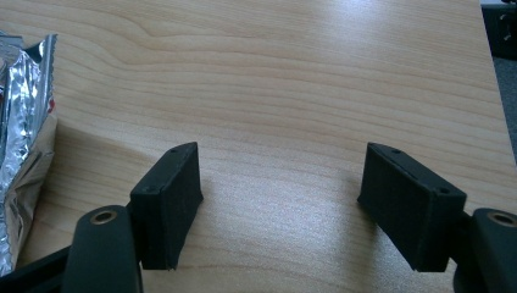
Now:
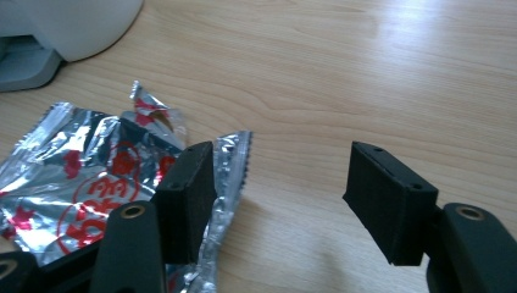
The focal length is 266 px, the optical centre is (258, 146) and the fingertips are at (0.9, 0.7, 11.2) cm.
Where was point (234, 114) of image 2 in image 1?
[104, 43]
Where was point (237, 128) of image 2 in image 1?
[105, 59]
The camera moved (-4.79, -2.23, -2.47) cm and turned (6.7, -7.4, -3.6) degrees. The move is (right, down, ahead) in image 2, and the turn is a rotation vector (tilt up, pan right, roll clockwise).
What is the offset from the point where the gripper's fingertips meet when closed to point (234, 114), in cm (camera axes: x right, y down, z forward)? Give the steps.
Same point in image 1: (104, 43)
Lens distortion: small
Corrected for the turn = (104, 43) rotated by (-6.7, 7.4, 3.6) degrees = (157, 75)
Shift in x = 157 - 234 = -77 px
Pixels from centre = 157 - 258 = -101 px
Depth = (focal length · move right - pixels from centre · move ahead) / shift = (266 · (-4.79) - (-101) · (-2.47)) / (-77) = (-1274.14 - 249.47) / (-77) = -1523.61 / (-77) = 19.8 cm
Right of the camera = (x - centre x) · depth / focal length = (234 - 258) · 19.8 / 266 = -1.8 cm
Down from the camera = (y - centre y) · depth / focal length = (114 - 146) · 19.8 / 266 = -2.4 cm
Offset = (right, down, depth) - fingertips = (-1.8, -2.4, 19.8) - (0.9, 0.7, 11.2) = (-2.7, -3.1, 8.6) cm
Between the fingers? no
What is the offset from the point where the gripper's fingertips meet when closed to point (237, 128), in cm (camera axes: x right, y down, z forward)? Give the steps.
Same point in image 1: (105, 59)
Lens distortion: small
Corrected for the turn = (105, 59) rotated by (-6.7, 7.4, 3.6) degrees = (156, 89)
Shift in x = 156 - 237 = -81 px
Pixels from centre = 156 - 258 = -102 px
Depth = (focal length · move right - pixels from centre · move ahead) / shift = (266 · (-4.79) - (-102) · (-2.47)) / (-81) = (-1274.14 - 251.94) / (-81) = -1526.08 / (-81) = 18.8 cm
Right of the camera = (x - centre x) · depth / focal length = (237 - 258) · 18.8 / 266 = -1.5 cm
Down from the camera = (y - centre y) · depth / focal length = (128 - 146) · 18.8 / 266 = -1.3 cm
Offset = (right, down, depth) - fingertips = (-1.5, -1.3, 18.8) - (0.9, 0.7, 11.2) = (-2.4, -2.0, 7.6) cm
Between the fingers? no
